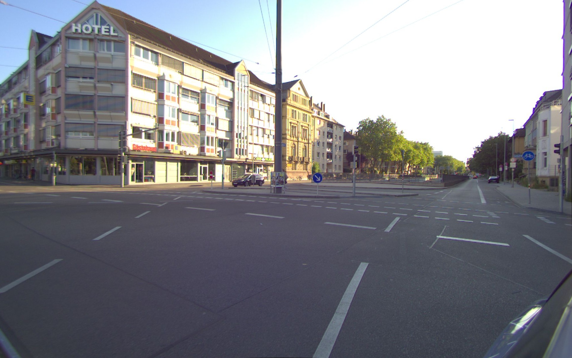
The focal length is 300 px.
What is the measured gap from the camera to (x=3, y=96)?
52.3 metres

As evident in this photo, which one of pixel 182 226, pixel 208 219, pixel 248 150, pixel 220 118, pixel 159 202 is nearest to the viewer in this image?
pixel 182 226

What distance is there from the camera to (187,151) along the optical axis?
40143 millimetres

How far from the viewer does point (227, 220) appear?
8.83 metres

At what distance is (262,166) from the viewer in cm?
5311

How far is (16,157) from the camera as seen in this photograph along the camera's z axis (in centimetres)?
4745

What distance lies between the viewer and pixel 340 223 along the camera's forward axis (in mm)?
8644

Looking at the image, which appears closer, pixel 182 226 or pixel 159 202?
pixel 182 226

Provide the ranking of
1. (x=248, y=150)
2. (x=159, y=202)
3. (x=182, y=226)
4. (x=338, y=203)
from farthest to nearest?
(x=248, y=150), (x=338, y=203), (x=159, y=202), (x=182, y=226)

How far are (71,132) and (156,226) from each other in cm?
3716

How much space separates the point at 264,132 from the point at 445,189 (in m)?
33.5

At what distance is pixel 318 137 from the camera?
77.4 metres

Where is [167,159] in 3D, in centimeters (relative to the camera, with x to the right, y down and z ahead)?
(-1480, -197, 3824)

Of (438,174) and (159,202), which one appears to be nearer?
(159,202)

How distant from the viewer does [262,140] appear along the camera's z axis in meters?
54.6

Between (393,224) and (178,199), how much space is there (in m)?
9.98

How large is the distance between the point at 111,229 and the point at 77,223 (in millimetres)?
1425

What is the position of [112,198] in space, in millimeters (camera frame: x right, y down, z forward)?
(-8588, 1103, 15003)

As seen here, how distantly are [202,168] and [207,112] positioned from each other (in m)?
7.82

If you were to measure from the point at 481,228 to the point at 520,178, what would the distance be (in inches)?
2132

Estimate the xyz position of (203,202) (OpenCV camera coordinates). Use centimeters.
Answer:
(-348, 116, 1318)

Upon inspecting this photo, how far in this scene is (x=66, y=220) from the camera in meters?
8.38

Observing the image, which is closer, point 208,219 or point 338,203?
point 208,219
